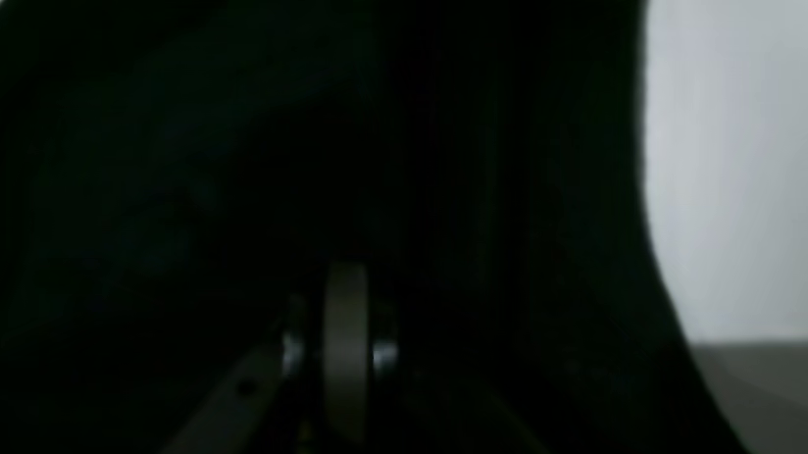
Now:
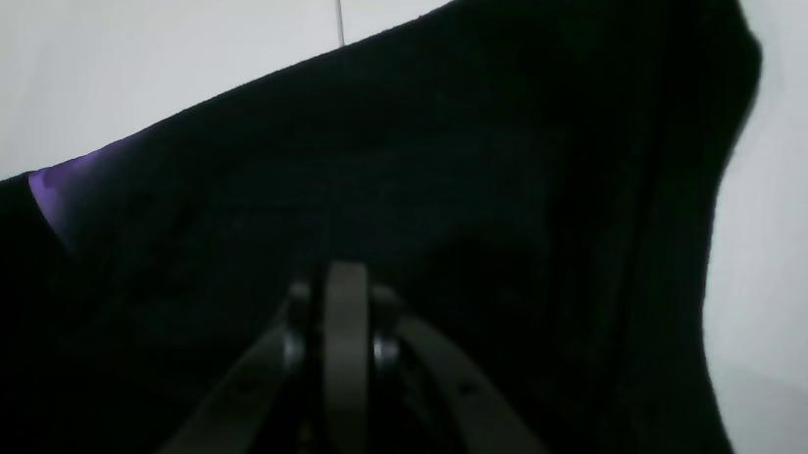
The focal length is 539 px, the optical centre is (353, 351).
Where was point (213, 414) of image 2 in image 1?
on the gripper
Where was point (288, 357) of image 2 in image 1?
on the gripper
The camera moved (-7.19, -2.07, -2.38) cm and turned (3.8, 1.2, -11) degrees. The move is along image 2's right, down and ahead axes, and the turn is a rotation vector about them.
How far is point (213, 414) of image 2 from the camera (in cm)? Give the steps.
Match in image 1: it moves with the camera, so can't triangulate
Depth by eye ~ 8.0 cm
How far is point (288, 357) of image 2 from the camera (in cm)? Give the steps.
Match in image 1: it moves with the camera, so can't triangulate
Depth by eye ~ 9.2 cm
